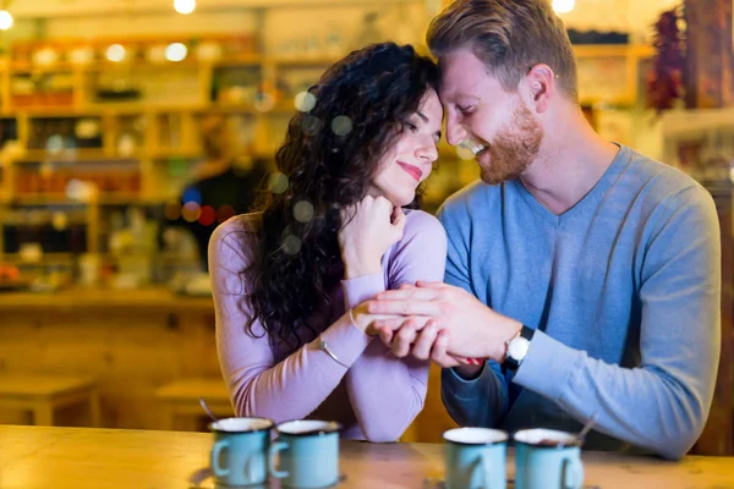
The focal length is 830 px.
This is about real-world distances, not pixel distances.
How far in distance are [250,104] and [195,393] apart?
2.94 m

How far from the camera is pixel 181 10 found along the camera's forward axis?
4723 mm

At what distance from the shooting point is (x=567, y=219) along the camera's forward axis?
5.43ft

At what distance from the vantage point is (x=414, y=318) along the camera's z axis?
1360 mm

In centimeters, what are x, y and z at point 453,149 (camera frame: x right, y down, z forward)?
(57, -62, 546)

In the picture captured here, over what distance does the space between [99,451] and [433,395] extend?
2.06 metres

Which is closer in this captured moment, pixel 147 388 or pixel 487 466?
pixel 487 466

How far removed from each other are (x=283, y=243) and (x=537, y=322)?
1.77 feet

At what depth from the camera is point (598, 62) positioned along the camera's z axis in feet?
16.9

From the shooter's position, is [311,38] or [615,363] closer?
[615,363]

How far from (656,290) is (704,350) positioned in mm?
130

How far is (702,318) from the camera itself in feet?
4.72

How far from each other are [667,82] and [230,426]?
5.71 ft

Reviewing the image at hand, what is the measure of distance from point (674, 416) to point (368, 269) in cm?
56

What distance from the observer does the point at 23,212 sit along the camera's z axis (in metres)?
6.49

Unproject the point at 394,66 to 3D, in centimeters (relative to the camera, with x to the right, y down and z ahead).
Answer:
(5, -33, 155)

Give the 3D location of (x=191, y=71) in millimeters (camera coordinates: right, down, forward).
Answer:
(-1327, -1308, 6285)

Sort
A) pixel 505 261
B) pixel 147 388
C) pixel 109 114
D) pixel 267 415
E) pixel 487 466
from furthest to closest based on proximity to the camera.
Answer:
pixel 109 114, pixel 147 388, pixel 505 261, pixel 267 415, pixel 487 466

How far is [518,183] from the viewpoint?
1.76 meters

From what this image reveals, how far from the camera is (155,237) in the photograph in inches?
238

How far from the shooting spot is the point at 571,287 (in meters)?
1.62

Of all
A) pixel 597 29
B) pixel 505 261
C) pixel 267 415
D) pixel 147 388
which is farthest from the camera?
pixel 597 29

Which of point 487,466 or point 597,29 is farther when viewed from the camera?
point 597,29
